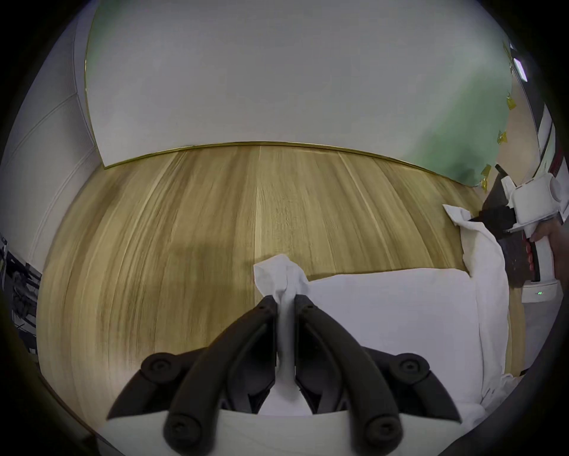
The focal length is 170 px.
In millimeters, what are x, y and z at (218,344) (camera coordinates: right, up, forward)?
(-29, -50, 58)

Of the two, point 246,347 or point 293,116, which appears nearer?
point 246,347

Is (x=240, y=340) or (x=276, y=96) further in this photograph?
(x=276, y=96)

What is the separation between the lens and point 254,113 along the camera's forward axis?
0.222 metres

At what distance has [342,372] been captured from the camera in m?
0.042

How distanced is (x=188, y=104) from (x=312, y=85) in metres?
0.193

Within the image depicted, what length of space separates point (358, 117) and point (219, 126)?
24.7cm

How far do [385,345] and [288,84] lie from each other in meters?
0.356

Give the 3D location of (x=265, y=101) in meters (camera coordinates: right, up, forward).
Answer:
(-0.029, 0.195, 0.210)

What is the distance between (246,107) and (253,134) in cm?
5.0

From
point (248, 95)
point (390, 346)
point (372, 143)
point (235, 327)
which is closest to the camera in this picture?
point (235, 327)

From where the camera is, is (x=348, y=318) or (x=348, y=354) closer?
(x=348, y=354)

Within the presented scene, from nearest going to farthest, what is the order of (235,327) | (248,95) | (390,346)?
(235,327) < (390,346) < (248,95)

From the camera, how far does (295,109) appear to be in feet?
0.749

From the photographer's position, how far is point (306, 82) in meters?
0.195

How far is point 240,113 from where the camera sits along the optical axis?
0.217m

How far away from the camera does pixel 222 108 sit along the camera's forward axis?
20.2 centimetres

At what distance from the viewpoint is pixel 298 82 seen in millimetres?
194

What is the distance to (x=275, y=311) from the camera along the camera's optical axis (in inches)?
3.54

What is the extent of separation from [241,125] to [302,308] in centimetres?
26.7

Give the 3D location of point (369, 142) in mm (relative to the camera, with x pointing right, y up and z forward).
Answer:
(177, 181, 294)

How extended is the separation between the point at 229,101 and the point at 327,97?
15.6 cm

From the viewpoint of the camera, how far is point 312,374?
2.48 inches
